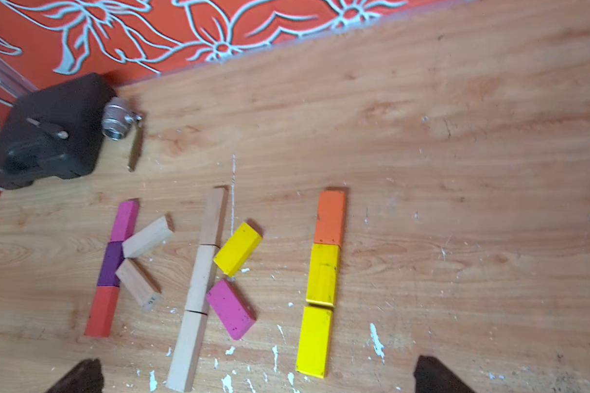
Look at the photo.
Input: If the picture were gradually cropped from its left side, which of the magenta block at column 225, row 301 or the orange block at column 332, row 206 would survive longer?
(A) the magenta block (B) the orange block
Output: B
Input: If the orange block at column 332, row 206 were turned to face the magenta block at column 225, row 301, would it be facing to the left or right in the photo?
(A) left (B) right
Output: A
